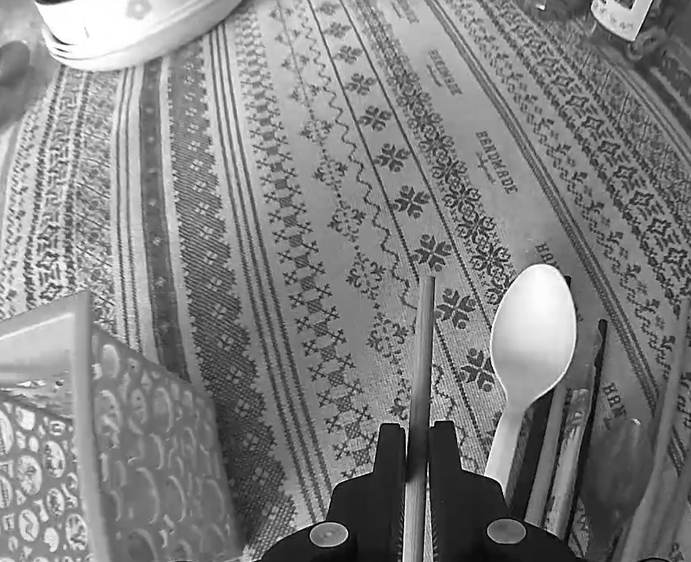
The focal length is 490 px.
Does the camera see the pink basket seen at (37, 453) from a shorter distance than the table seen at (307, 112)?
yes
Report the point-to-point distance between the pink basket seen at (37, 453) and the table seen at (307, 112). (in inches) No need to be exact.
roughly 8 in
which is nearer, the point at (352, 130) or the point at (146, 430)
the point at (146, 430)
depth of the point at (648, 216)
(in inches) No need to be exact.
roughly 8 in
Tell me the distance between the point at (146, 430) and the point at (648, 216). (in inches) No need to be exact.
roughly 10 in
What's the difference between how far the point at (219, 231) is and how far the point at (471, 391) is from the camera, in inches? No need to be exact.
roughly 2 in
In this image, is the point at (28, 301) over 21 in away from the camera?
no
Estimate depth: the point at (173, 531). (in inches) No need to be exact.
roughly 5 in
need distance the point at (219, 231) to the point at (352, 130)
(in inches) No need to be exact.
roughly 3 in
